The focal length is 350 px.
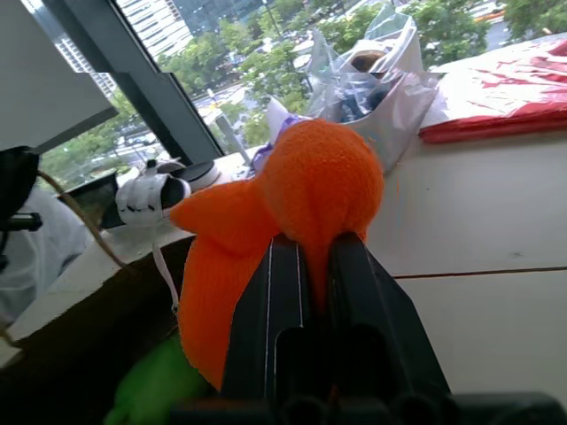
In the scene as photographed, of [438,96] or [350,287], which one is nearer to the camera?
[350,287]

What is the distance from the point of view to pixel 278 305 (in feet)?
0.217

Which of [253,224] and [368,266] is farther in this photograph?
[253,224]

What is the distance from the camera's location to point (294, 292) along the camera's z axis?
6.8 cm

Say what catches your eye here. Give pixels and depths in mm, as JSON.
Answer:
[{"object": "orange toy", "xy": [301, 190], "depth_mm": 87}]

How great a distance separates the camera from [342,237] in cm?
8.4

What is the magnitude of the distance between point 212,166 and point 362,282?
66.2cm

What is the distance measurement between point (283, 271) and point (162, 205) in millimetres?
609

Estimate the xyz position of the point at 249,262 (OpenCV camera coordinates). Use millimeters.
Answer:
(-9, 15, 103)

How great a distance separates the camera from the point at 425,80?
0.508 m

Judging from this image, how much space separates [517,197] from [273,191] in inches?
12.25

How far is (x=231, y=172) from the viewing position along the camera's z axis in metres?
0.671

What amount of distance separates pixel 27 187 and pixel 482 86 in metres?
0.503

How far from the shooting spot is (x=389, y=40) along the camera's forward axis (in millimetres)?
500

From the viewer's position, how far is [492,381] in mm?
214

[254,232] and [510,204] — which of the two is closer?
[254,232]

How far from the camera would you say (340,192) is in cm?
8.6

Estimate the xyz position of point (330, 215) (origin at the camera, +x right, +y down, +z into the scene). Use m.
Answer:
(0.013, 0.001, 0.085)
